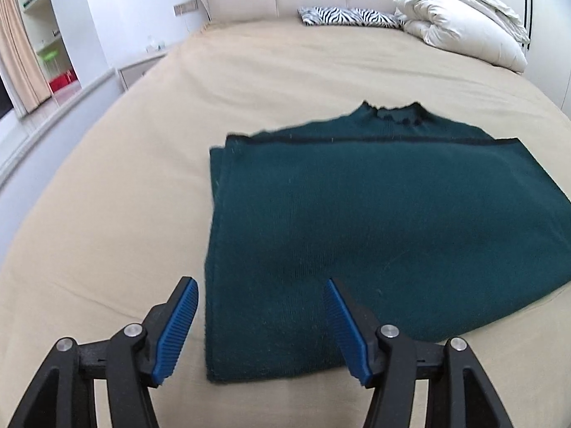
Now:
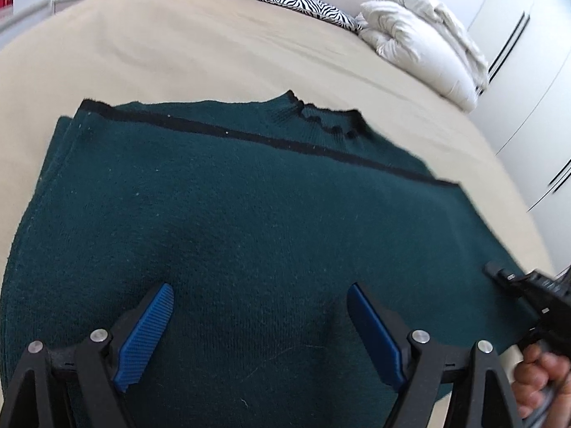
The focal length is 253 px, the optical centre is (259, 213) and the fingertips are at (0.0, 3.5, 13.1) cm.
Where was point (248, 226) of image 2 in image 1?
[361, 200]
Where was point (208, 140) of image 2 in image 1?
[321, 147]
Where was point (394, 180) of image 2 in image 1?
[458, 147]
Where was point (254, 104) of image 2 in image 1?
[343, 117]
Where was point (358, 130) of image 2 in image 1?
[422, 117]
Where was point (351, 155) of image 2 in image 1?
[421, 137]
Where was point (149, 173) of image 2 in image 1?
[288, 176]
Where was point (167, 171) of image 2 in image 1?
[299, 173]
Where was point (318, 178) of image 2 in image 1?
[401, 158]
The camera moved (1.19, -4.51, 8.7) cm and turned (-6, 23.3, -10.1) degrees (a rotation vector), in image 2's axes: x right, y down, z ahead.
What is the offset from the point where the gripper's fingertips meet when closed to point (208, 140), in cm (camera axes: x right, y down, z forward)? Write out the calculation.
Same point in image 1: (321, 147)
Lens distortion: too large to triangulate
Depth by eye ≈ 16.8 cm
Right of the camera ≈ -3.5 cm
Down from the camera ≈ -5.0 cm
Offset = (right, down, depth) − fingertips = (-3.5, -5.0, 16.8) − (0.0, 3.5, 13.1) = (-3.5, -8.5, 3.7) cm
Between the fingers? no
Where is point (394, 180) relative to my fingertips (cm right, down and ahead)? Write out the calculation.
Same point in image 1: (458, 147)
Lens distortion: too large to triangulate
Depth by eye ≈ 22.6 cm
Right of the camera ≈ 13.6 cm
Down from the camera ≈ -3.2 cm
Offset = (right, down, depth) − fingertips = (13.6, -3.2, 22.6) − (0.0, 3.5, 13.1) = (13.6, -6.7, 9.5) cm
Between the fingers? no
